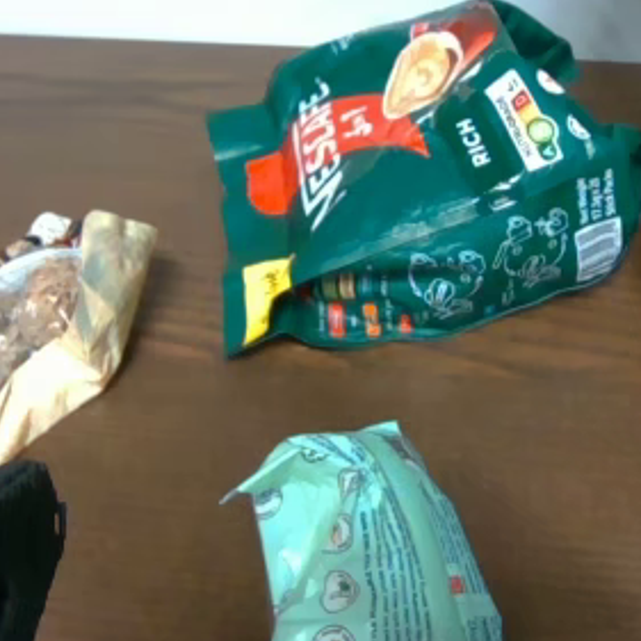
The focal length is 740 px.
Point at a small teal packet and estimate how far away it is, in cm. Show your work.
Position in the image: (377, 587)
Opposite edges: (269, 583), (458, 524)
Size in the image = √((458 - 269)² + (583 - 524)²) = 198 px
Physical size ≈ 5.9 cm
Depth = focal length × physical size / size in the image = 740 × 5.9 / 198 = 22.1 cm
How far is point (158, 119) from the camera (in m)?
0.507
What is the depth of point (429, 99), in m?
0.344
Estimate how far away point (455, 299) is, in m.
0.329
